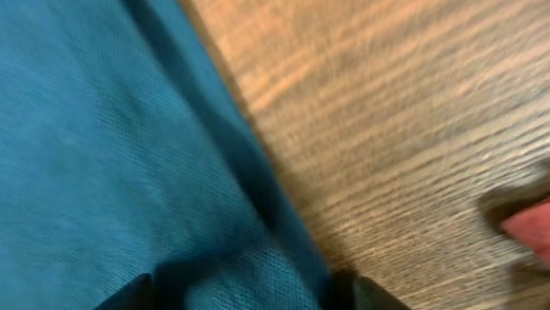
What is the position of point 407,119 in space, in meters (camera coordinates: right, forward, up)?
(0.033, 0.088, 0.009)

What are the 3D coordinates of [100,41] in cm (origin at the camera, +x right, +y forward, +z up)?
(-5.1, 9.7, 3.3)

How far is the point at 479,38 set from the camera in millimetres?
83

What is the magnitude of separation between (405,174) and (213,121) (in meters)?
0.054

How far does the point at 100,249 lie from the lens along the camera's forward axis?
0.353ft

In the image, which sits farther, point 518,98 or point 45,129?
point 45,129

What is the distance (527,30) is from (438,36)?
0.061ft

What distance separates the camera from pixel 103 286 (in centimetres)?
10.9

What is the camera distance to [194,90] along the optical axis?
3.79 inches

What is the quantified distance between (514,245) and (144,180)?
10.2cm

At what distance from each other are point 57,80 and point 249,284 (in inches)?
3.34

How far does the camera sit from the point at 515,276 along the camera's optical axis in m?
0.090

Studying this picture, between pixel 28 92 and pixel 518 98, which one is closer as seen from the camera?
pixel 518 98

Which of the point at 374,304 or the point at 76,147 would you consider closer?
the point at 374,304

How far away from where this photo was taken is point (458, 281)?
9.3cm

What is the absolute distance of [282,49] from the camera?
9.1 centimetres

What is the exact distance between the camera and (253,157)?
9.6cm

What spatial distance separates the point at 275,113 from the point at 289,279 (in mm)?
46

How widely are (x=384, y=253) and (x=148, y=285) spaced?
6.4 centimetres

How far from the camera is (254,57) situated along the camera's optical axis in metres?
0.092

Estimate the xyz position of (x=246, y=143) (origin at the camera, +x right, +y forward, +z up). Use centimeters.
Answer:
(-0.8, 9.6, 0.3)
